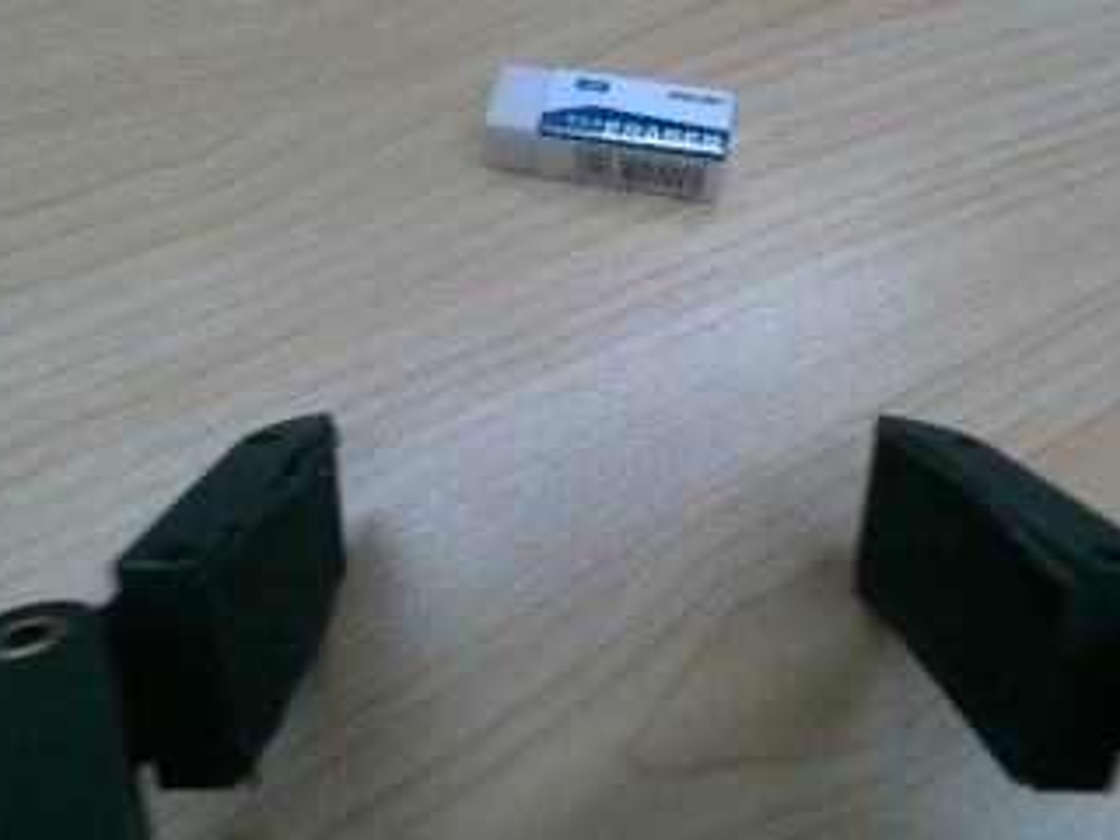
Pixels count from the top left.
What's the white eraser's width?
roughly 19 millimetres

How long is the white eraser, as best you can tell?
roughly 42 millimetres

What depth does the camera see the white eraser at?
roughly 130 millimetres

